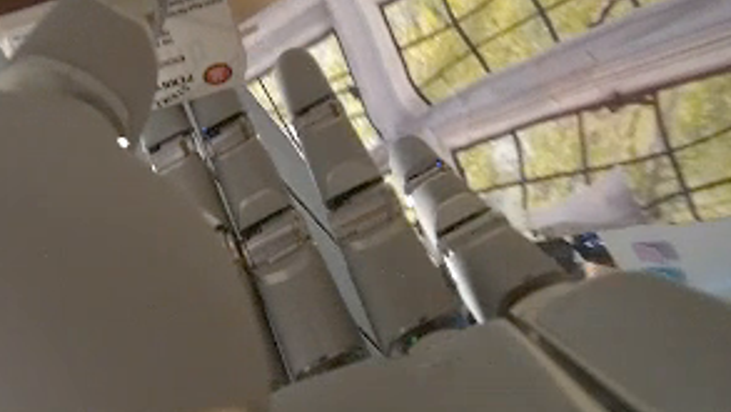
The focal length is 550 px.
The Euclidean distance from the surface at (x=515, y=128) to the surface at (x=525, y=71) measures 6.9 cm.
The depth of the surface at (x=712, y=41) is 60.8 cm.
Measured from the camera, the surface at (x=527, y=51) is 67.1 cm away.
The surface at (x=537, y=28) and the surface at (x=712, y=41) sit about 15.1 cm from each other.
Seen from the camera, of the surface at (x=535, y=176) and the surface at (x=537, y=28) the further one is the surface at (x=535, y=176).
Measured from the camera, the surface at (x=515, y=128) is 72.3 cm away.
